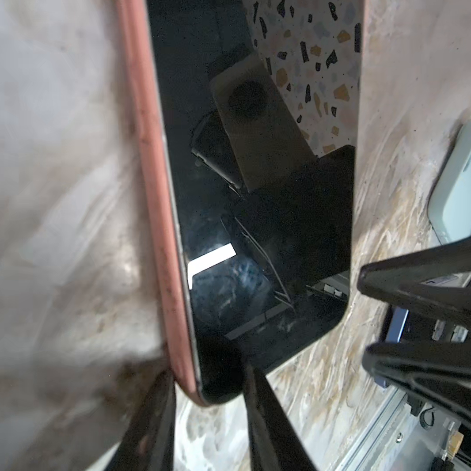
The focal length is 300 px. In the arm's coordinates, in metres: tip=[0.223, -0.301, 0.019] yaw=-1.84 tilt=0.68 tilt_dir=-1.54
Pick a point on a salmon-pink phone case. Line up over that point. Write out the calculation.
Salmon-pink phone case: at (182, 335)
Where the gripper would land: (208, 392)
Gap right in the image ≈ -0.008 m
Gap up in the image ≈ 0.023 m
Image right, in the arm's axes = (cos(yaw), sin(yaw)) = (cos(-1.84), sin(-1.84)) = (-0.266, -0.964)
Image up, in the arm's axes = (-sin(yaw), cos(yaw)) = (0.964, -0.266)
Move = gap right · image right + gap up · image up = -0.008 · (-0.266, -0.964) + 0.023 · (0.964, -0.266) = (0.024, 0.002) m
Goal = tip + move = (0.223, -0.301) + (0.024, 0.002) = (0.247, -0.299) m
Distance to move = √(0.024² + 0.002²) = 0.024 m
Lined up before the move (within 0.02 m)? 0.024 ≥ 0.02, so no
